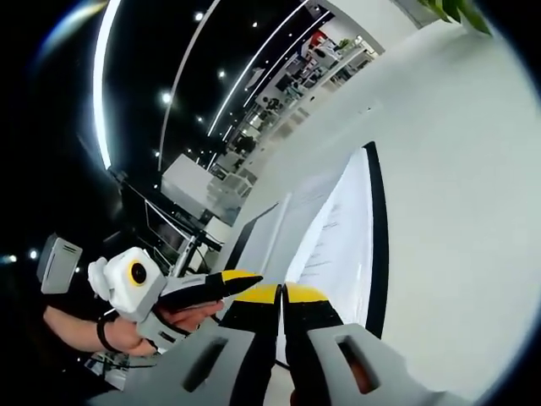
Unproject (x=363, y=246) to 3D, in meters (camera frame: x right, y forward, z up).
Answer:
(0.082, 0.154, -0.038)

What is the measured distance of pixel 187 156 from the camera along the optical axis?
15.200ft

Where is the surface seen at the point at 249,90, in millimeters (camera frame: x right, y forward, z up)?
(-838, 4583, 3570)

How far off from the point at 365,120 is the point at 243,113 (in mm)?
5375

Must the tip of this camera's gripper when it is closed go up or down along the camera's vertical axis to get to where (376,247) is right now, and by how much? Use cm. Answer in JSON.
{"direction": "up", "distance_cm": 2.4}

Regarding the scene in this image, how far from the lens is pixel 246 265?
0.383m

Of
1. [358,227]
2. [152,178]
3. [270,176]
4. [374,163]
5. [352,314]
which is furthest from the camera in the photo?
[152,178]

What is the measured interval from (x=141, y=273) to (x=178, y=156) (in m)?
5.315

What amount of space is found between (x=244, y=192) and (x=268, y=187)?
295.0 cm

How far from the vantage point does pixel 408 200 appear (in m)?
0.141

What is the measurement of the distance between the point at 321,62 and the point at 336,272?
4.766m

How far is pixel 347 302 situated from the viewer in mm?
127

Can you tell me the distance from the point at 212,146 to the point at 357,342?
5.573 metres

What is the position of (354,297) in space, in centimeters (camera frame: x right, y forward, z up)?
(6.4, 12.5, -7.5)

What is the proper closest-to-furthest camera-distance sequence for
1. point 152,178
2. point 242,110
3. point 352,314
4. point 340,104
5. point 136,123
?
point 352,314 < point 340,104 < point 136,123 < point 152,178 < point 242,110

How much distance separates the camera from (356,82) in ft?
1.823

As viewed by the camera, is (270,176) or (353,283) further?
(270,176)

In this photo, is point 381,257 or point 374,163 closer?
point 381,257

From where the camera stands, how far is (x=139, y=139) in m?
2.623

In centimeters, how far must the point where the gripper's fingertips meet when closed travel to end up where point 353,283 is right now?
6.4

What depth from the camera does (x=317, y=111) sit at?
0.797m

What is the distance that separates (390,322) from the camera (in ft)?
0.298

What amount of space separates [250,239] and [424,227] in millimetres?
410

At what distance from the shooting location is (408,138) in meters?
0.178

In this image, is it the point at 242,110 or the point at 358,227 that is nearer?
the point at 358,227

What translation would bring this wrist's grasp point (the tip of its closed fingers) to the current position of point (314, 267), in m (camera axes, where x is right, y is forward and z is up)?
(0.038, 0.065, -0.007)

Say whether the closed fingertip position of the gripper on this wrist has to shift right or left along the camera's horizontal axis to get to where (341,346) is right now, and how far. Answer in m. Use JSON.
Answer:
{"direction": "right", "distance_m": 0.020}
